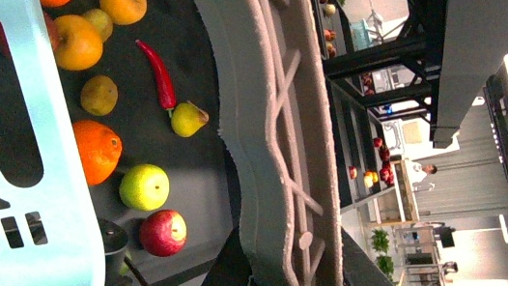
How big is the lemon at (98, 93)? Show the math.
Actual span: about 6.3 cm
Edge pixels: (98, 75), (98, 115)
Apparent span = 115 - 75 = 40 px
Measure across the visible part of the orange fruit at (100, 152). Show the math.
Actual span: about 8.3 cm
Edge pixels: (93, 121), (107, 177)
Apparent span = sqrt((107 - 93)^2 + (177 - 121)^2) = 58 px
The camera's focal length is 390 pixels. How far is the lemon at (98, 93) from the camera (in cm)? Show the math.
Depth = focal length * actual span / apparent span = 390 * 6.3 / 40 = 61.4 cm
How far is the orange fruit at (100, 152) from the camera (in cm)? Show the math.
Depth = focal length * actual span / apparent span = 390 * 8.3 / 58 = 55.8 cm
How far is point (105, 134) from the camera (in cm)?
54.1
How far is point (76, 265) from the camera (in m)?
0.234
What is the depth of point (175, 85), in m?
0.849
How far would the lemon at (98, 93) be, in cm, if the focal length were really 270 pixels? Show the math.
Depth = focal length * actual span / apparent span = 270 * 6.3 / 40 = 42.5 cm
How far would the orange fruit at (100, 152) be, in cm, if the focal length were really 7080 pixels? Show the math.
Depth = focal length * actual span / apparent span = 7080 * 8.3 / 58 = 1013.2 cm
